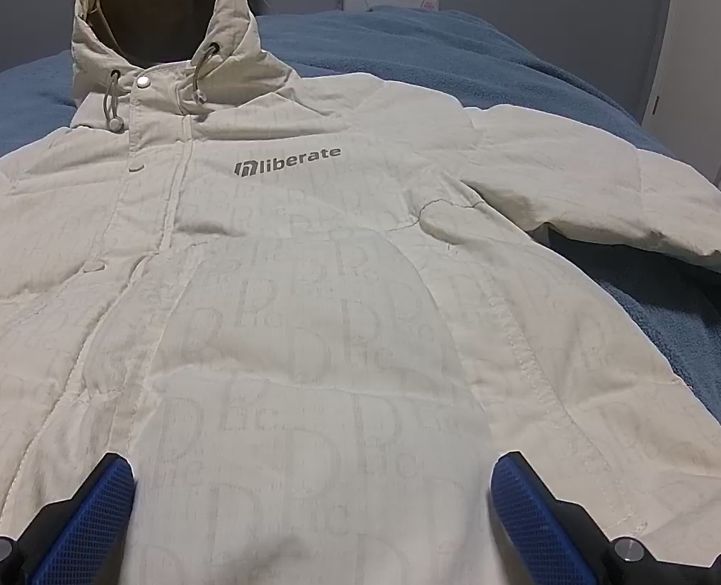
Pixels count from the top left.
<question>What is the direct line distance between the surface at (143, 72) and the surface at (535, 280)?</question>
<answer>41.8 cm</answer>
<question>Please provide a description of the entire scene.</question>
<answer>A cream hooded jacket with a tonal letter pattern and the word "liberate" on its chest is spread out on a blue, soft-looking cover. Two blue and black gripper fingers are visible at the bottom left and bottom right. Behind the cover are a grey wall and, at the right, a pale door-like panel.</answer>
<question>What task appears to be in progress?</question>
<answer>Possibly handling or folding a jacket.</answer>
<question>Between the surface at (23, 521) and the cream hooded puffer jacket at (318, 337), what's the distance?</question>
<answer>11.0 cm</answer>
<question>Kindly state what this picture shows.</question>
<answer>The picture shows a cream hooded jacket laid out on a blue cover, with two gripper fingers in the foreground.</answer>
